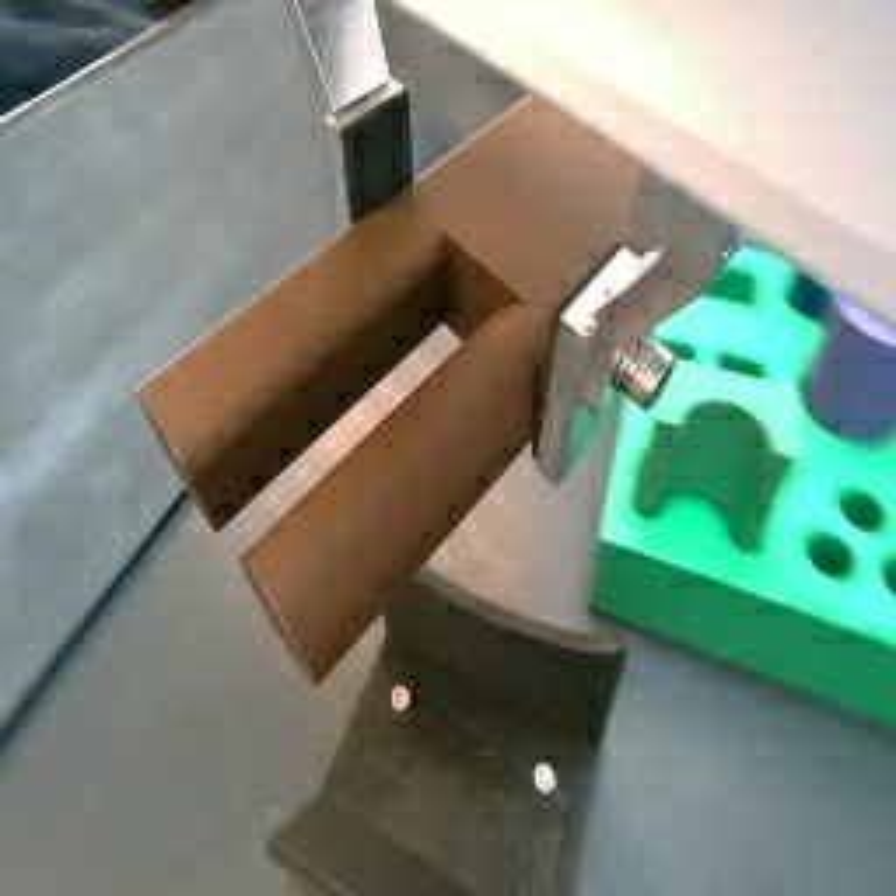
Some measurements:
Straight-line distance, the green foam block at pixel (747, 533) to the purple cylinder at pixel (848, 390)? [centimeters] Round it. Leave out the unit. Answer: 8
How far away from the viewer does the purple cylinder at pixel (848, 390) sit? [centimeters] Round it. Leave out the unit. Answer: 28
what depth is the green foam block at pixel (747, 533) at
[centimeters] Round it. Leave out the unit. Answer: 26
